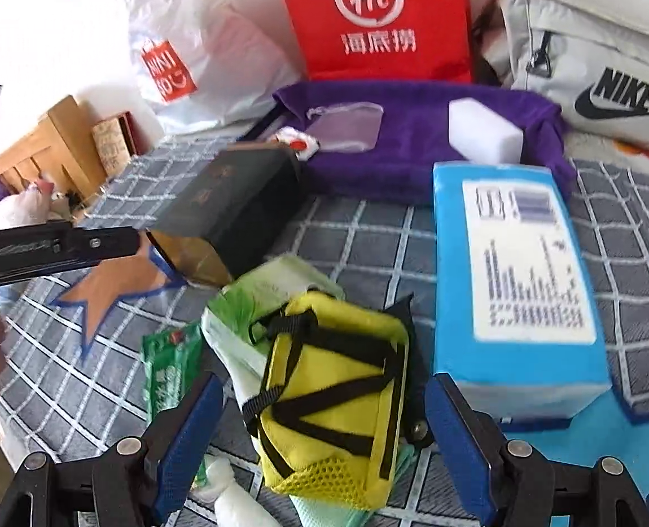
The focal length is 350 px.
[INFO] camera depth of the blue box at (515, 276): 15.4 centimeters.
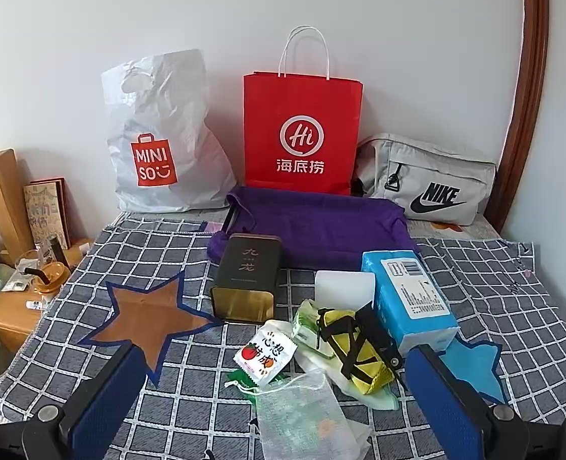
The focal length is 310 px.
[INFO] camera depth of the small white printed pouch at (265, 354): 32.2 centimeters.
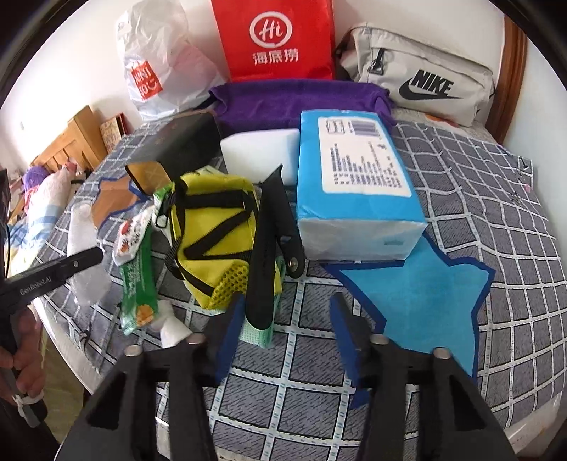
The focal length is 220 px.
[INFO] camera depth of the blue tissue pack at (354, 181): 14.1 centimeters.
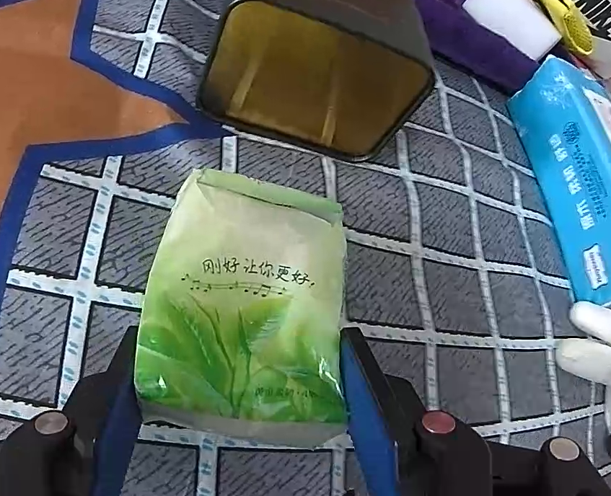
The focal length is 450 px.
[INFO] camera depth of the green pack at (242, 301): 11.1 centimeters.
